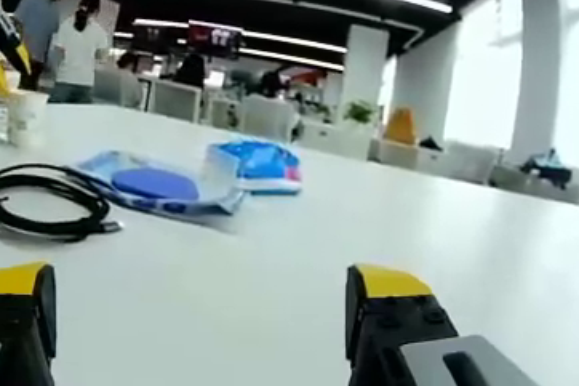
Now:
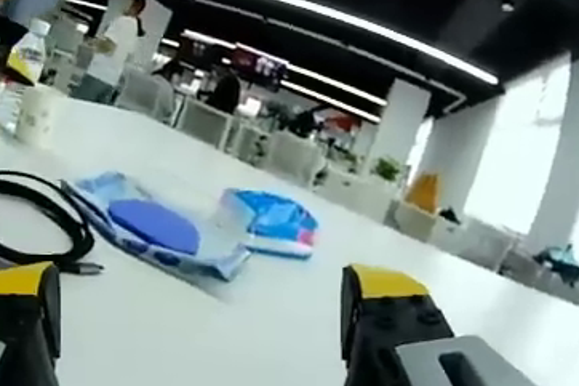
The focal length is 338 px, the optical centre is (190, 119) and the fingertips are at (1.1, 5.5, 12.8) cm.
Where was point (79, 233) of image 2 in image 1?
[94, 203]
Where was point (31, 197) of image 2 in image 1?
[42, 184]
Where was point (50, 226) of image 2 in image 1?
[66, 203]
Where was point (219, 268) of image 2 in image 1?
[221, 204]
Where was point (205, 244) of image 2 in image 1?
[204, 191]
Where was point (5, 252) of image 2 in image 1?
[35, 226]
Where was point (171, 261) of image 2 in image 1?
[178, 209]
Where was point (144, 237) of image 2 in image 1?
[149, 196]
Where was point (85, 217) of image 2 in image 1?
[95, 190]
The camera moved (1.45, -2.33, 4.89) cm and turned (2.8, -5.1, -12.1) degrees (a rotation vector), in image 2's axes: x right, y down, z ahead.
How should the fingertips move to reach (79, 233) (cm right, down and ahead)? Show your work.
Match in image 1: (94, 203)
Lens distortion: too large to triangulate
Depth by eye ≈ 27.9 cm
Right of the camera ≈ -10.0 cm
Down from the camera ≈ 10.2 cm
From the fingertips = (right, down, depth) - fingertips = (-10.0, 10.2, 27.9) - (1.1, 5.5, 12.8) = (-11.1, 4.7, 15.1) cm
Between the fingers? no
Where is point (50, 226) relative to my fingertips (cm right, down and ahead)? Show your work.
Match in image 1: (66, 203)
Lens distortion: too large to triangulate
Depth by eye ≈ 28.2 cm
Right of the camera ≈ -13.0 cm
Down from the camera ≈ 9.9 cm
From the fingertips = (right, down, depth) - fingertips = (-13.0, 9.9, 28.2) - (1.1, 5.5, 12.8) = (-14.1, 4.4, 15.4) cm
Between the fingers? no
